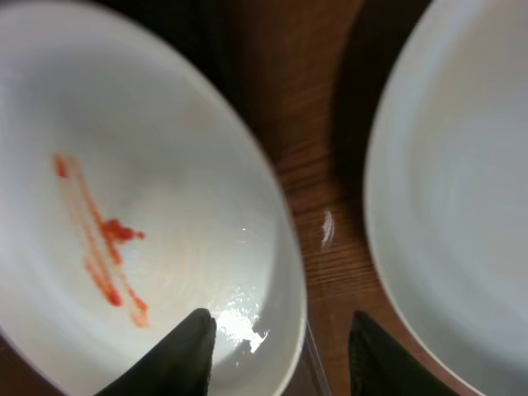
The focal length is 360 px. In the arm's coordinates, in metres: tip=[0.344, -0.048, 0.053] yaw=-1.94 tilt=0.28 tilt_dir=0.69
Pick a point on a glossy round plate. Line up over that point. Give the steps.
Glossy round plate: at (113, 223)
Spot straight below the gripper: (315, 234)
Error right in the picture ≈ -0.094 m
Error up in the picture ≈ 0.000 m
Picture right, in the arm's axes = (cos(yaw), sin(yaw)) = (cos(-1.94), sin(-1.94)) = (-0.361, -0.933)
Picture up, in the arm's axes = (-sin(yaw), cos(yaw)) = (0.933, -0.361)
Move = error right × picture right + error up × picture up = -0.094 × (-0.361, -0.933) + 0.000 × (0.933, -0.361) = (0.034, 0.088) m
New position = tip + move = (0.344, -0.048) + (0.034, 0.088) = (0.378, 0.040) m
Distance to move = √(0.034² + 0.088²) = 0.094 m
Lined up before moving (within 0.02 m)? 0.094 ≥ 0.02, so no
